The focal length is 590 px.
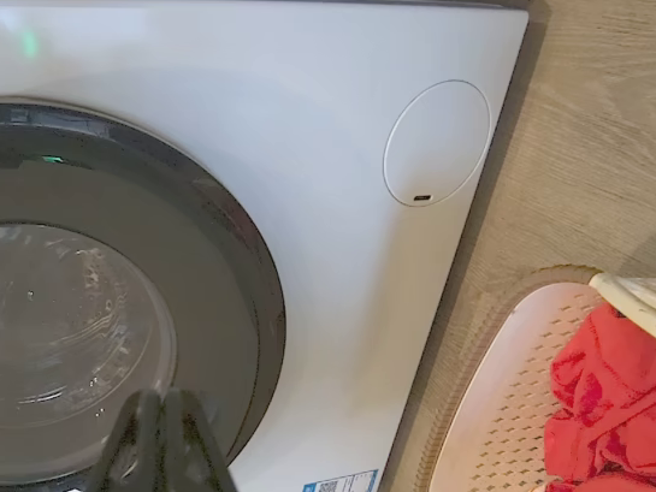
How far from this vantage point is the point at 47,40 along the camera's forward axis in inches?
15.97

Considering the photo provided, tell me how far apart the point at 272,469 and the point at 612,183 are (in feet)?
1.473

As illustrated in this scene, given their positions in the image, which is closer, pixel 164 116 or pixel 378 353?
pixel 164 116

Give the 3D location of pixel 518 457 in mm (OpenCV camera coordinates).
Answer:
(159, 183, 557)

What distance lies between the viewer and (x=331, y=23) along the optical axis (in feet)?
1.672

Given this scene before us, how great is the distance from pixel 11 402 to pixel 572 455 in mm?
490

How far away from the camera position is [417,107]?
0.579 m

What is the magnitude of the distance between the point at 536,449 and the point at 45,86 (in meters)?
0.504

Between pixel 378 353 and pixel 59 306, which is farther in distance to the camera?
pixel 378 353

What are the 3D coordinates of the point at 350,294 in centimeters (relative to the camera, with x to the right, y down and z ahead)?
(2.0, 5.0, 63.6)

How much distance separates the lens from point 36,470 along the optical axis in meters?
0.555

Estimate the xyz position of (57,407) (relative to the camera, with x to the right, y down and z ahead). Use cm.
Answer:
(-27.1, 16.4, 55.2)

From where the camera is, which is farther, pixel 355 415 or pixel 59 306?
pixel 355 415

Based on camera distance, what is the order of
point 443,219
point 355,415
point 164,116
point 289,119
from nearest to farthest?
point 164,116 < point 289,119 < point 443,219 < point 355,415

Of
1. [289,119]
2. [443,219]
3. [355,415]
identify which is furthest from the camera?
[355,415]

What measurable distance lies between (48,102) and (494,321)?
0.363 m

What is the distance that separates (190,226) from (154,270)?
0.054m

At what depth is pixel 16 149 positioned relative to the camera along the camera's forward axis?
0.385 metres

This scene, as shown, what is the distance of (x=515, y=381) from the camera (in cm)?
51.2

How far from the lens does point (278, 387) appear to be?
645mm

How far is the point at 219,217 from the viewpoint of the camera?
481 mm

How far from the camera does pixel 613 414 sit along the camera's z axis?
470 mm

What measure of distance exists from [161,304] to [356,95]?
0.813ft
